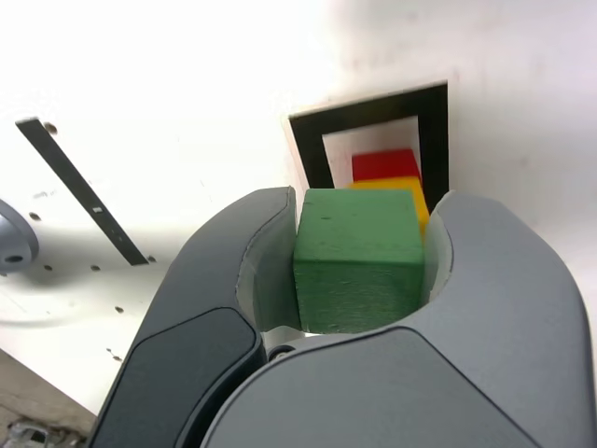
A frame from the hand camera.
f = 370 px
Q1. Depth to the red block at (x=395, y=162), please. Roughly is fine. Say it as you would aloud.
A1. nine inches

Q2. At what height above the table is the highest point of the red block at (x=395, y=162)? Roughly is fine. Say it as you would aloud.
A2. one inch

